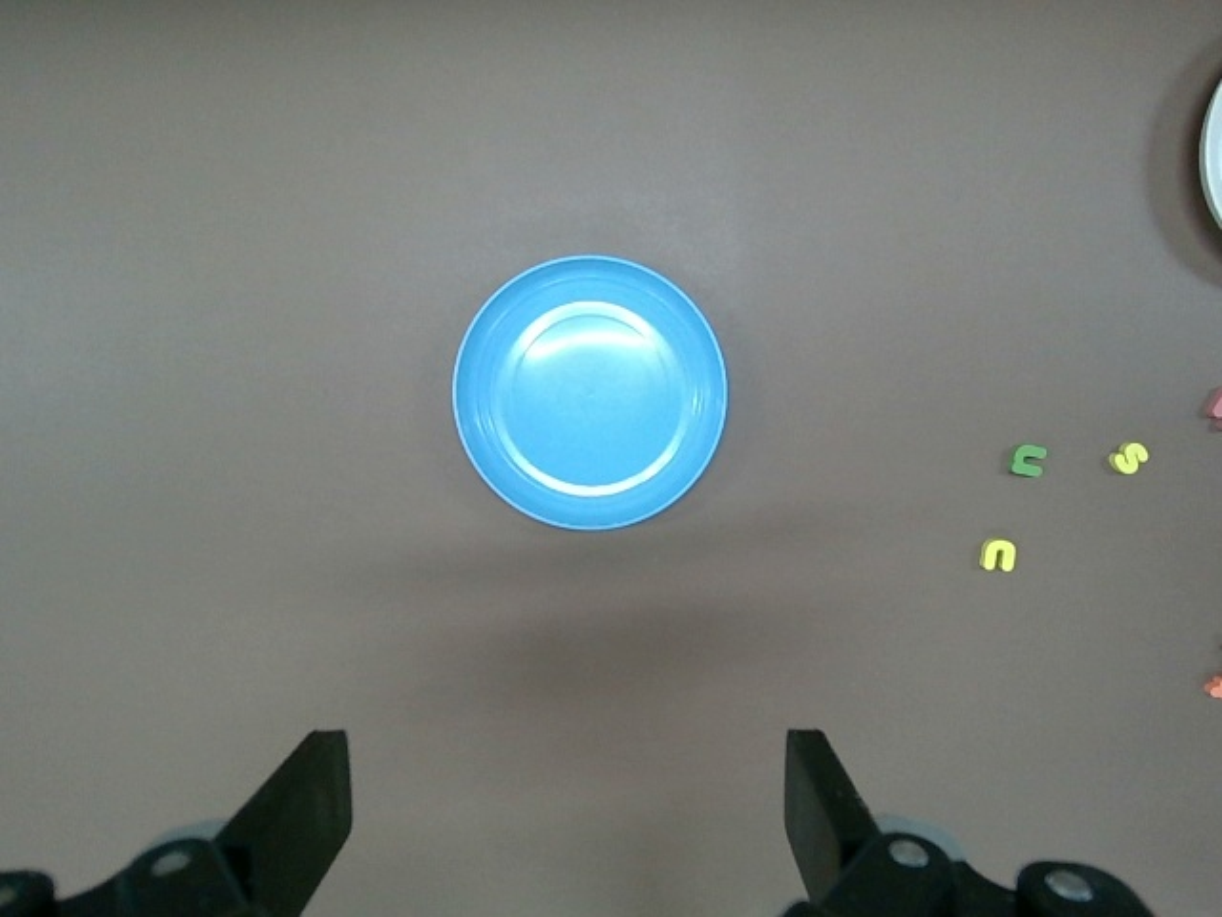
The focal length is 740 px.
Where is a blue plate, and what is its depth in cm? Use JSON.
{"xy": [592, 367], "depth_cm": 54.8}
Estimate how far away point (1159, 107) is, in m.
0.538
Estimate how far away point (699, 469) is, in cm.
54.2
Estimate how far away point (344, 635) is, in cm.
57.5
